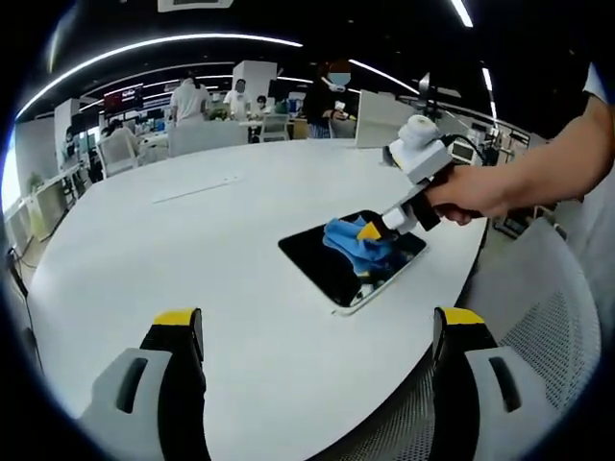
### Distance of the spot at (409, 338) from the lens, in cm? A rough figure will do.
20 centimeters.

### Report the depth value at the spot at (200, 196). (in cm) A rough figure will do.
49 centimeters.

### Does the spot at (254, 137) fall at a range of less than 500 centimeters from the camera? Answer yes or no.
Yes.

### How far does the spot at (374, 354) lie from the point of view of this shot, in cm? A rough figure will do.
19 centimeters.

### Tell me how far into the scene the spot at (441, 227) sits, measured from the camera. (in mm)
432 millimeters.

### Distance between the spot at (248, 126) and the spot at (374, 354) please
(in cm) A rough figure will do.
316 centimeters.

